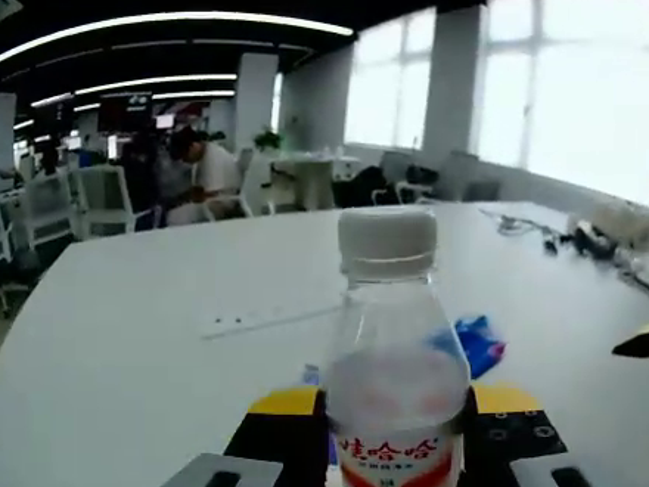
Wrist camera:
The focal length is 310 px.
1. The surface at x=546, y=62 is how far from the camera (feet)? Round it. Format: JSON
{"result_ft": 6}
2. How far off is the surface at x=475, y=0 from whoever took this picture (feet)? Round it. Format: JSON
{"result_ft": 7}
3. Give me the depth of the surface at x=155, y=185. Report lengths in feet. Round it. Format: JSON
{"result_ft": 6}
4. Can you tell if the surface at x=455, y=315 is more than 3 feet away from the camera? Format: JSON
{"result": false}
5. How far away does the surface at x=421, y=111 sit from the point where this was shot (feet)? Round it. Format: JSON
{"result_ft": 10}
